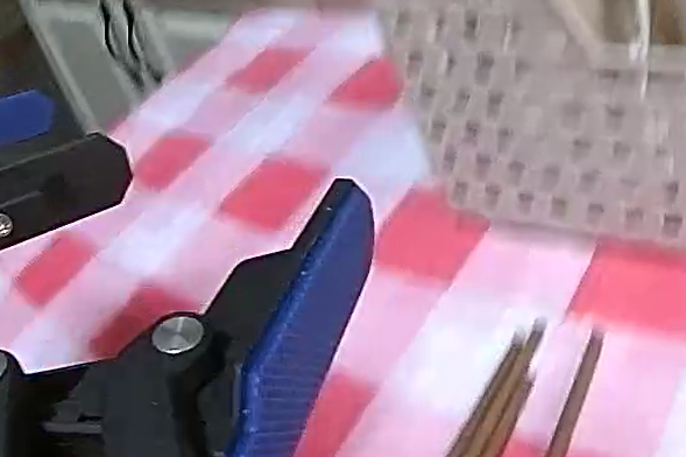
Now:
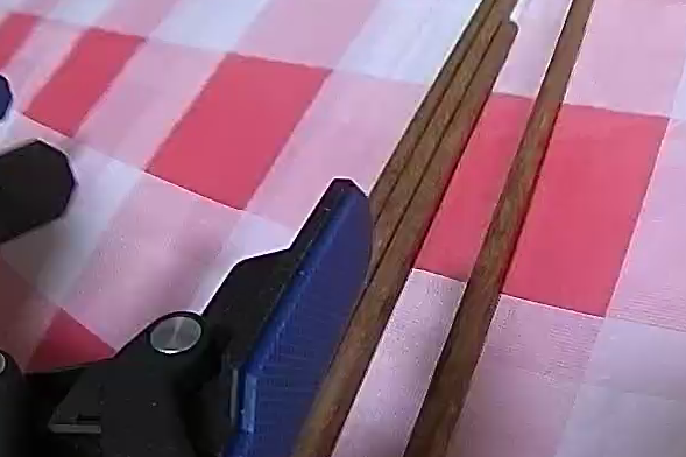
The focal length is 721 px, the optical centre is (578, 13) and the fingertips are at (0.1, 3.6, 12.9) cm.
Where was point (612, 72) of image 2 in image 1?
[608, 425]
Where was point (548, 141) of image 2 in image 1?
out of view
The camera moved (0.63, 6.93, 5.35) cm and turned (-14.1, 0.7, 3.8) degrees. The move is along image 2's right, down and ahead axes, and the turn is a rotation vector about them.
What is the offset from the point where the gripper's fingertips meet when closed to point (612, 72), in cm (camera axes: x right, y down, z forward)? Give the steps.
Same point in image 1: (608, 425)
Lens distortion: too large to triangulate
Depth ≈ 20.1 cm
Right of the camera = (x - centre x) × depth / focal length = (612 - 578) × 20.1 / 721 = 0.9 cm
Down from the camera = (y - centre y) × depth / focal length = (72 - 13) × 20.1 / 721 = 1.6 cm
Offset = (right, down, depth) - fingertips = (0.9, 1.6, 20.1) - (0.1, 3.6, 12.9) = (0.8, -2.0, 7.2) cm
Would closing now pinch that exact spot? no
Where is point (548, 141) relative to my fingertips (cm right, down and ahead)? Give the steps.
Same point in image 1: out of view, so can't triangulate
Depth ≈ 18.8 cm
Right of the camera = (x - centre x) × depth / focal length = (548 - 578) × 18.8 / 721 = -0.8 cm
Down from the camera = (y - centre y) × depth / focal length = (141 - 13) × 18.8 / 721 = 3.3 cm
Offset = (right, down, depth) - fingertips = (-0.8, 3.3, 18.8) - (0.1, 3.6, 12.9) = (-0.9, -0.3, 5.9) cm
Would closing now pinch that exact spot? no
